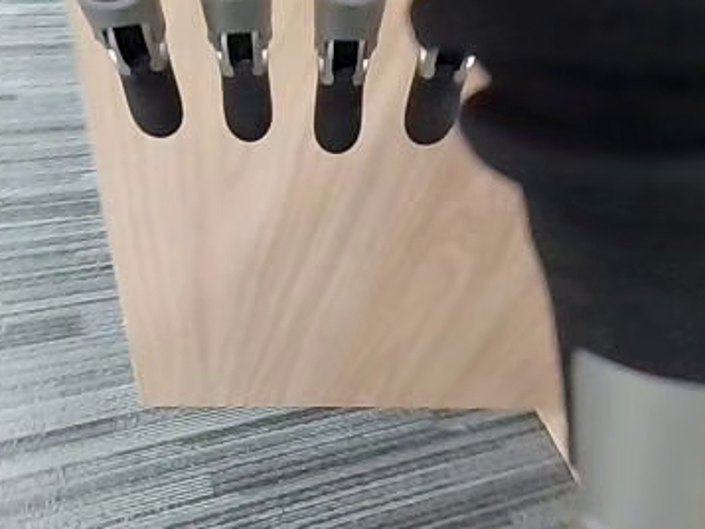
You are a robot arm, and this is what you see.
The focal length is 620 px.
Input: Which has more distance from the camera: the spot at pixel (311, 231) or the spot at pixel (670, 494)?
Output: spot at pixel (311, 231)
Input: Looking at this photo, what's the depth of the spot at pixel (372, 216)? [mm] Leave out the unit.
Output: 344
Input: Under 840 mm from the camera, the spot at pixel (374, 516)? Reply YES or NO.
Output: YES
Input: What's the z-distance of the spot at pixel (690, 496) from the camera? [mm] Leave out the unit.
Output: 94
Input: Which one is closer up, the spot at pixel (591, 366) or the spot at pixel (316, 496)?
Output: spot at pixel (591, 366)
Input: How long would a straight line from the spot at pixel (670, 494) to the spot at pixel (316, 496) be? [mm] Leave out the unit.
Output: 483
